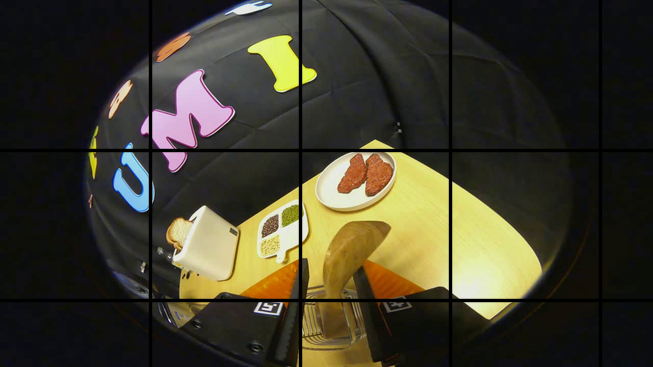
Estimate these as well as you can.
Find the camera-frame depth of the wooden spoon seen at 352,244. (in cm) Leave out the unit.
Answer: 9
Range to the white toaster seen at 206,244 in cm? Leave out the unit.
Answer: 33
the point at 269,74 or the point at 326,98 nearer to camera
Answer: point at 269,74
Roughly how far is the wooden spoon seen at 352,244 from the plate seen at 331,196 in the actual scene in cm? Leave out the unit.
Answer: 30
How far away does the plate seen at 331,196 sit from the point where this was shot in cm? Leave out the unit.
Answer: 38
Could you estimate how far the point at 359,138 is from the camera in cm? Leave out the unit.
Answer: 67
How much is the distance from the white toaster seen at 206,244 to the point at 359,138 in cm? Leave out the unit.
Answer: 71
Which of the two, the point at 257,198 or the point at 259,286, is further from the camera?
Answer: point at 257,198
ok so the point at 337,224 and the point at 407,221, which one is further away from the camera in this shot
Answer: point at 337,224
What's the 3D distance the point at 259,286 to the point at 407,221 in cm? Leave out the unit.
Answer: 25
